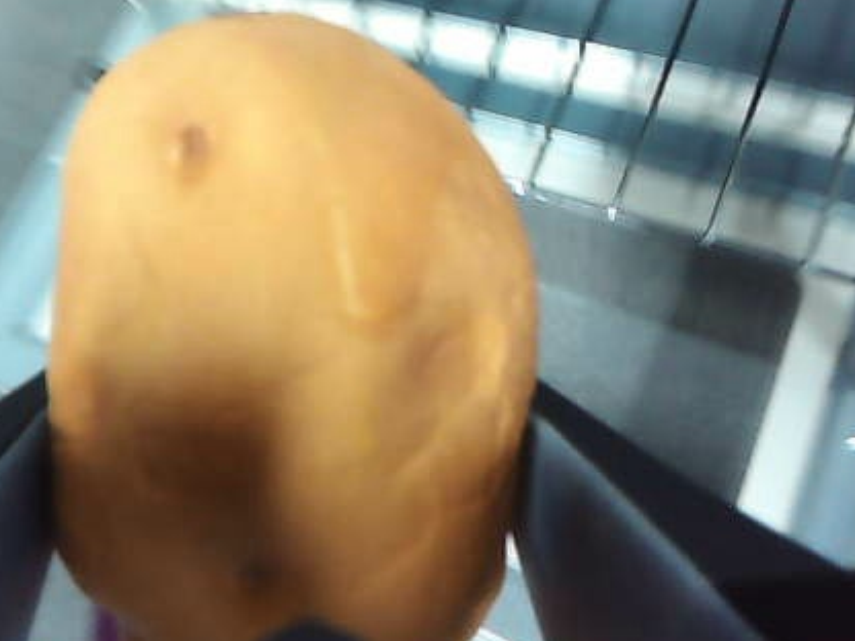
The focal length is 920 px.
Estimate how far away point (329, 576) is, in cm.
9.0
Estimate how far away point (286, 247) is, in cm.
8.9
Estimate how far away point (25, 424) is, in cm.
10.7
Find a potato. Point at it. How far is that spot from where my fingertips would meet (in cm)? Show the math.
Where the fingertips would meet: at (297, 385), depth ≈ 13.4 cm
Potato: at (292, 354), depth ≈ 8.8 cm
Ahead = object depth − fingertip depth = 8.8 − 13.4 = -4.6 cm
Right of the fingertips ≈ 0.0 cm
Down from the fingertips ≈ -1.2 cm
Total distance = √(ahead² + right² + down²) = √((-4.6)² + 0.0² + (-1.2)²) = 4.8 cm
